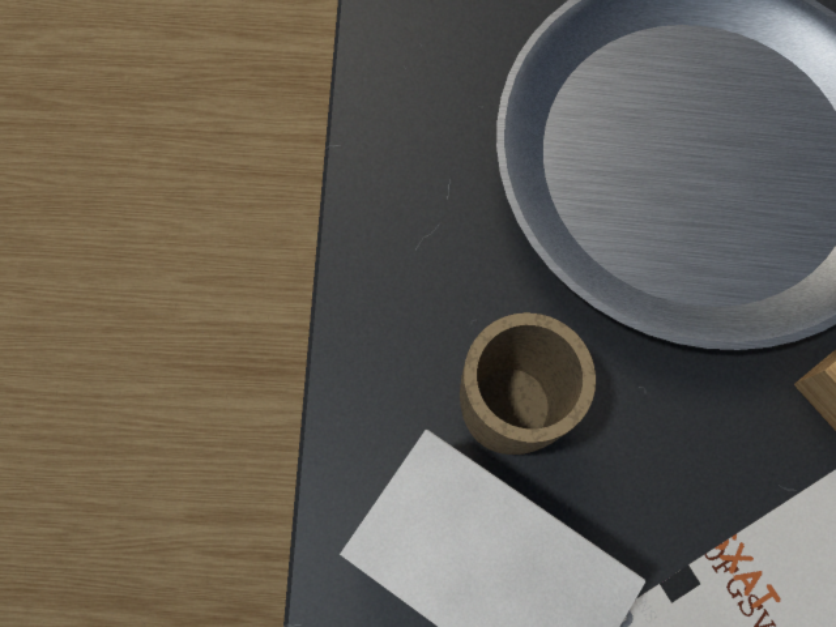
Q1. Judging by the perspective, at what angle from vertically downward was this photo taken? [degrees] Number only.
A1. 17

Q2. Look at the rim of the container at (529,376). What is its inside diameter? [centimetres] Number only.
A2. 3.4

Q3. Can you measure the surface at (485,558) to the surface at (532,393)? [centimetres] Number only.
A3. 8.6

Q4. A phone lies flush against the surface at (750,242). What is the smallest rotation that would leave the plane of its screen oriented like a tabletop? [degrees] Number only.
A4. 0

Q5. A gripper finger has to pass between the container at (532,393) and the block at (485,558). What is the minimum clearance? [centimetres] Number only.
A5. 1.2

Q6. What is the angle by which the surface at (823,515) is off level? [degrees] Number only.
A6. 0

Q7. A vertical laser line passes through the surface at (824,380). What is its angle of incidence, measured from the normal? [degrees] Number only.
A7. 89

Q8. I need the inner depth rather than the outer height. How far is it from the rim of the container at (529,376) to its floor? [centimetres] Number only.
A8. 5.4

